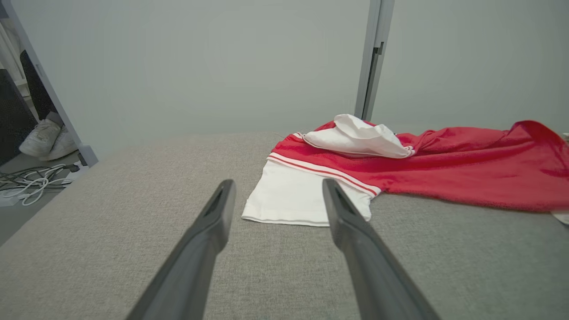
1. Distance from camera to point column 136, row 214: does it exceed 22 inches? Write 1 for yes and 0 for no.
0
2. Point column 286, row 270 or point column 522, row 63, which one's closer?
point column 286, row 270
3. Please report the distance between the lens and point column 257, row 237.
~8.6 inches
